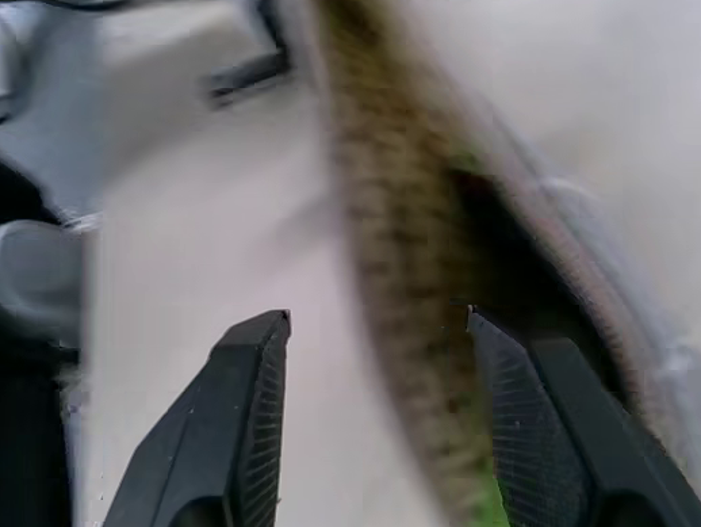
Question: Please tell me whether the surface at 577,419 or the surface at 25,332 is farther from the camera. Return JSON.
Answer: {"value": "surface at 25,332"}

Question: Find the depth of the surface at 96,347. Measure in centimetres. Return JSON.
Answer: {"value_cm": 24.0}

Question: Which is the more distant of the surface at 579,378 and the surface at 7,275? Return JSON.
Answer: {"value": "surface at 7,275"}

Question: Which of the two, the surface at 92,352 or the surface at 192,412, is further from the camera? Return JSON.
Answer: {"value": "surface at 92,352"}

